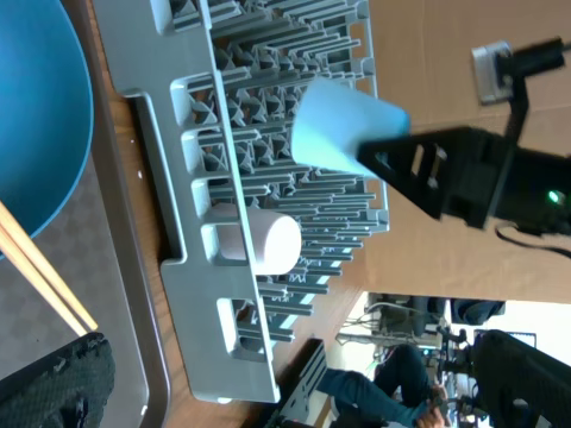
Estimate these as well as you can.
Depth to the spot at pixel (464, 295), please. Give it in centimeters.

approximately 89.8 cm

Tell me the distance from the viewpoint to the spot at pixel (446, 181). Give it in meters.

approximately 0.259 m

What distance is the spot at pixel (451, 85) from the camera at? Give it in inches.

approximately 31.1 in

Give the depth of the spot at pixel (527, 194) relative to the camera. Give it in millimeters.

approximately 260 mm

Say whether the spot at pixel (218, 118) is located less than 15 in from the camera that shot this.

yes

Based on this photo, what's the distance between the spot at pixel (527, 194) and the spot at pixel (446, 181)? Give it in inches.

approximately 2.2 in

